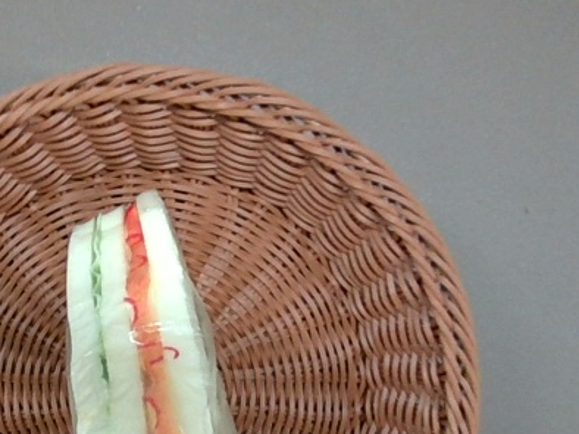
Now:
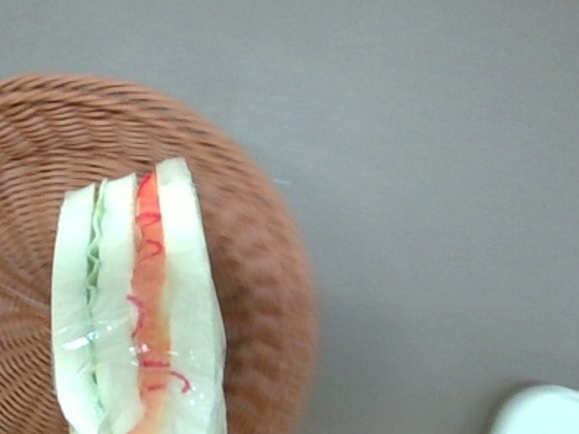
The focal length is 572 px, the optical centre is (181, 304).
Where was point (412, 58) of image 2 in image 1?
[568, 78]
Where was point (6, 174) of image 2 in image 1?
[63, 198]
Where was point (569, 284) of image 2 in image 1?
out of view
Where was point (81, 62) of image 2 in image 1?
[164, 65]
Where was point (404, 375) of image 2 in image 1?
out of view
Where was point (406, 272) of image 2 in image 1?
[554, 338]
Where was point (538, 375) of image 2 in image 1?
out of view
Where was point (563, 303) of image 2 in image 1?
out of view
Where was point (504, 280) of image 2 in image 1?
out of view
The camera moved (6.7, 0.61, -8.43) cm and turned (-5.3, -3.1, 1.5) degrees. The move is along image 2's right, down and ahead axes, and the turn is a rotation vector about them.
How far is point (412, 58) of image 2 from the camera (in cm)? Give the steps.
Same point in image 1: (568, 78)
Lens distortion: small
Corrected for the turn = (568, 78) rotated by (5.3, 3.1, -1.5) degrees = (626, -8)
Shift in x = 626 - 412 = 214 px
Pixels from centre = 626 - 181 = 445 px
Depth = (focal length × move right - pixels from centre × move ahead) / shift = (572 × 6.7 - 445 × (-8.43)) / 214 = (3832.4 - (-3751.35)) / 214 = 7583.75 / 214 = 35.4 cm
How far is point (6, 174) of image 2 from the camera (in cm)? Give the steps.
Same point in image 1: (63, 198)
Lens distortion: small
Corrected for the turn = (63, 198) rotated by (5.3, 3.1, -1.5) degrees = (89, 146)
Shift in x = 89 - 6 = 83 px
Pixels from centre = 89 - 181 = -92 px
Depth = (focal length × move right - pixels from centre × move ahead) / shift = (572 × 6.7 - (-92) × (-8.43)) / 83 = (3832.4 - 775.56) / 83 = 3056.84 / 83 = 36.8 cm
